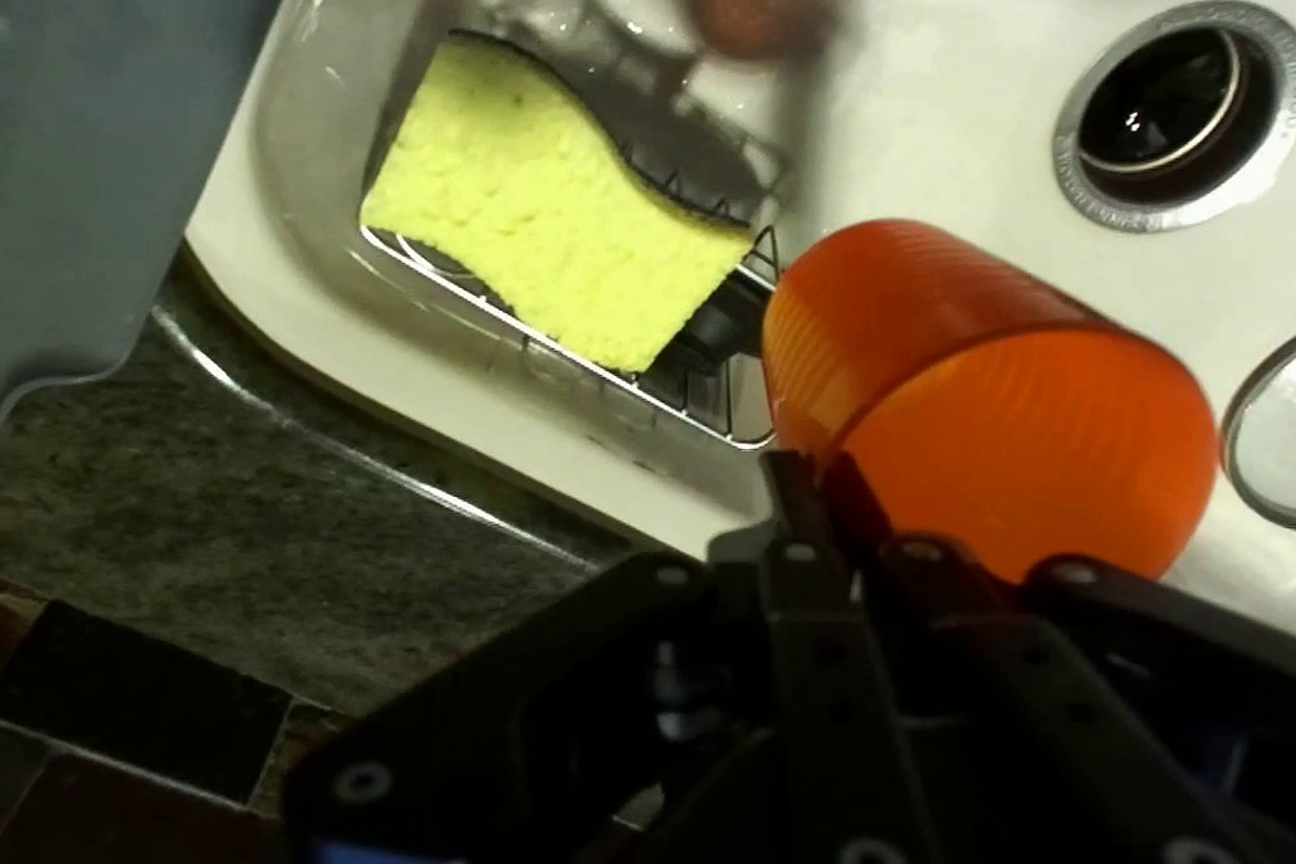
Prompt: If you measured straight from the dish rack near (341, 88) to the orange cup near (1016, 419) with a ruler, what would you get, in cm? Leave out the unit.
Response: 26.0

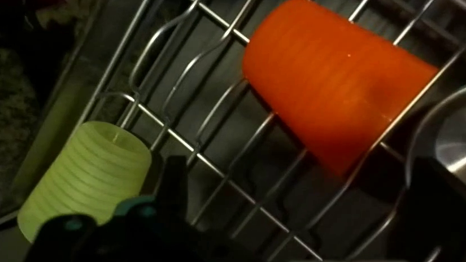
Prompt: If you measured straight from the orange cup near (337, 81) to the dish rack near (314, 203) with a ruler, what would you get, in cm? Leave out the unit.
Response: 12.6

